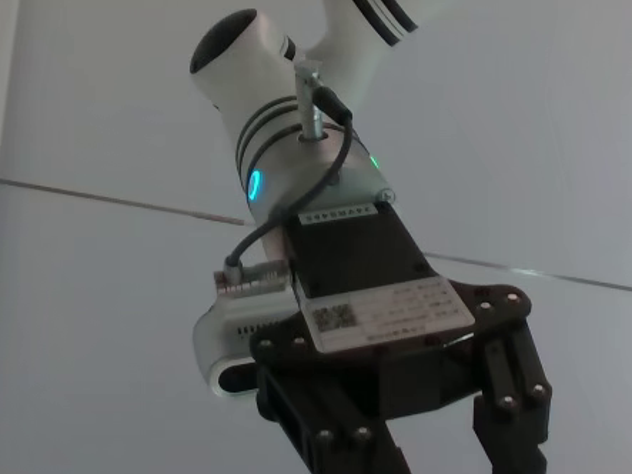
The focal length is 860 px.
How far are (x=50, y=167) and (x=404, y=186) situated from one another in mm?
306

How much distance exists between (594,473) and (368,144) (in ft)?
1.400

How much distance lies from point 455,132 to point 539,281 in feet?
0.573

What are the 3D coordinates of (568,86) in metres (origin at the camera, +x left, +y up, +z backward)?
(-0.230, 0.137, -0.782)

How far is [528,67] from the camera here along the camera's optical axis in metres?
0.772

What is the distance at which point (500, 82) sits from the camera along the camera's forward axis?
2.532ft

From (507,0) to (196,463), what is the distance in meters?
0.511

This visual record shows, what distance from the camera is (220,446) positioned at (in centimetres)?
82.6

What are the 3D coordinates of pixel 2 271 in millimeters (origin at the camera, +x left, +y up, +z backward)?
(270, -31, -763)

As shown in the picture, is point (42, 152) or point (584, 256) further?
point (584, 256)

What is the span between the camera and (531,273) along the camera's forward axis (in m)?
0.830

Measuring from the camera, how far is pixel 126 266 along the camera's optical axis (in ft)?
2.543

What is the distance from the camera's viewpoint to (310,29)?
2.412 feet

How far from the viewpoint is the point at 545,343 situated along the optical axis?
84.7 centimetres

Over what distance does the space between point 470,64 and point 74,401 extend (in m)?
0.467

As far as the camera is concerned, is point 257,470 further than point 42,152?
Yes

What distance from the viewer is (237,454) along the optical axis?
831mm

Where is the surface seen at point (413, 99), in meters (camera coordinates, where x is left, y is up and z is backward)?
(-0.086, 0.122, -0.764)

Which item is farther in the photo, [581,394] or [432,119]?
[581,394]

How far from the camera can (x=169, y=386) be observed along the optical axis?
0.806m

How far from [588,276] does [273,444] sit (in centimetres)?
34.9
